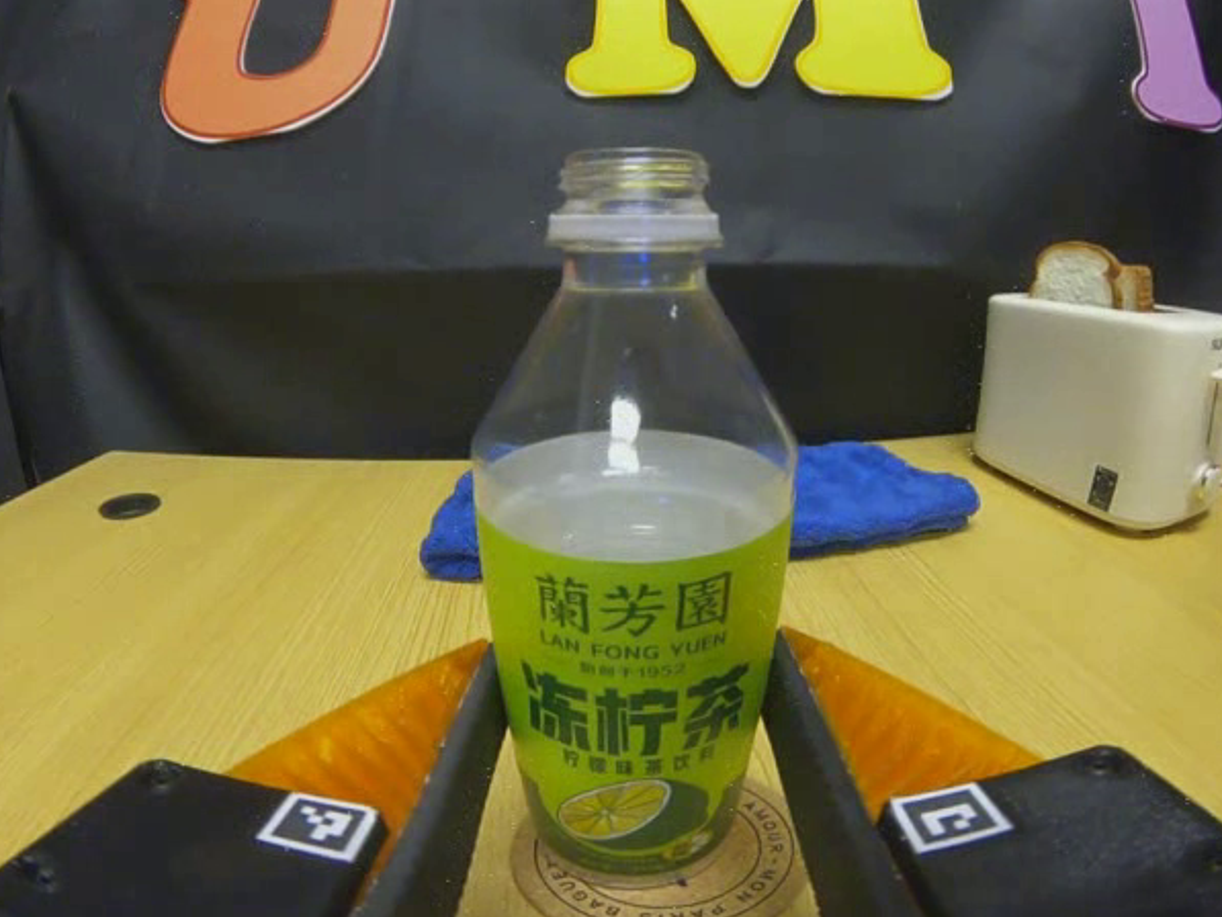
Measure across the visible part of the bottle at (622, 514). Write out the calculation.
Actual size ≈ 5.4 cm
Edges: (475, 514), (793, 514)
Size in pixels = 793 - 475 = 318 px
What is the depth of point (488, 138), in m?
0.50
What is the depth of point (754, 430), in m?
0.11
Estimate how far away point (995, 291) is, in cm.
53.7
